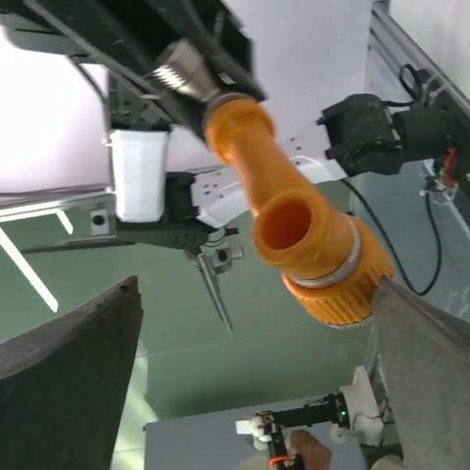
Question: Align with the ribbed orange collar at 340,289: left or right?
Answer: Right, I think.

Question: What's the distance from my viewpoint to the ribbed orange collar at 340,289?
Answer: It's 0.12 meters away.

